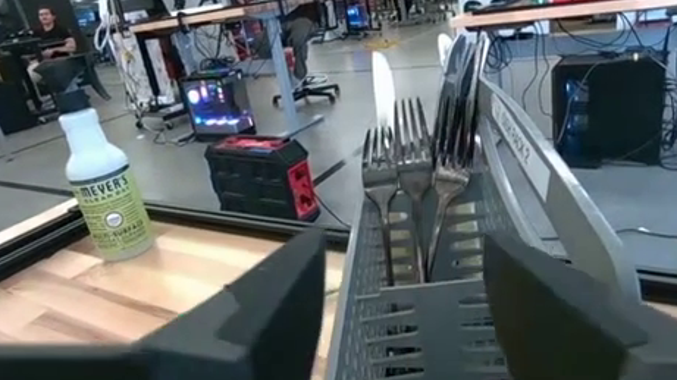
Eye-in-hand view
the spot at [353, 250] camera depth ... 11 in
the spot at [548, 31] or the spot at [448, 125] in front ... the spot at [448, 125]
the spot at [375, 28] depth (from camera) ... 210 in
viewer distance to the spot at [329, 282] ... 19 in
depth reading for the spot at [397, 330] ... 11 in
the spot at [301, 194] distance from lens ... 81 in
